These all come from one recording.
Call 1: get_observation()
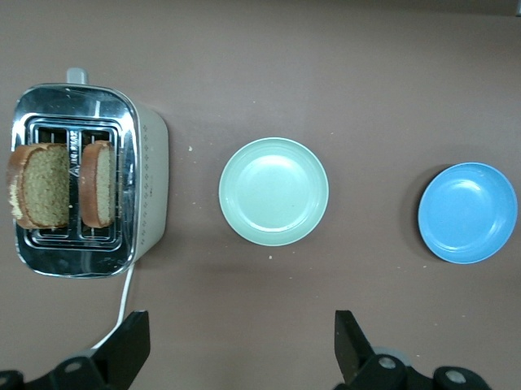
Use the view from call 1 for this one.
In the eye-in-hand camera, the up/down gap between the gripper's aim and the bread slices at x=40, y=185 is 5.9 centimeters up.
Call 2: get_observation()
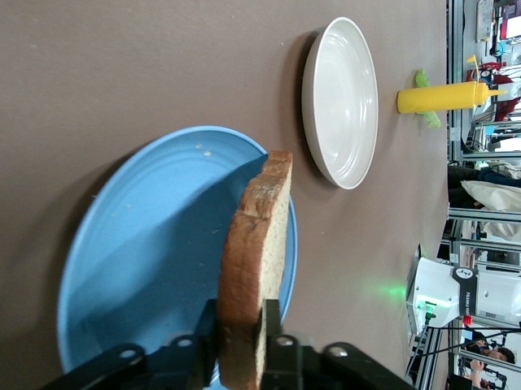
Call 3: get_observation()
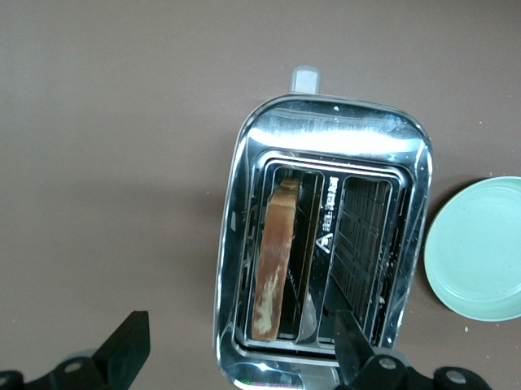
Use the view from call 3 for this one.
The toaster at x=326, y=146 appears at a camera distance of 22.9 centimeters.
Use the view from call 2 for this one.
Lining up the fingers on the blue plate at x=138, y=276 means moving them 6.3 centimeters left and 1.4 centimeters up.
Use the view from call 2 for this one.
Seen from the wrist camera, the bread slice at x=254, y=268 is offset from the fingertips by 0.7 centimeters right.
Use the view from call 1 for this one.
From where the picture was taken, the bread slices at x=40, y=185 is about 37.3 centimeters away.
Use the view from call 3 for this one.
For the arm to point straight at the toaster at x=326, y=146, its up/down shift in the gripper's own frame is 9.4 centimeters up.
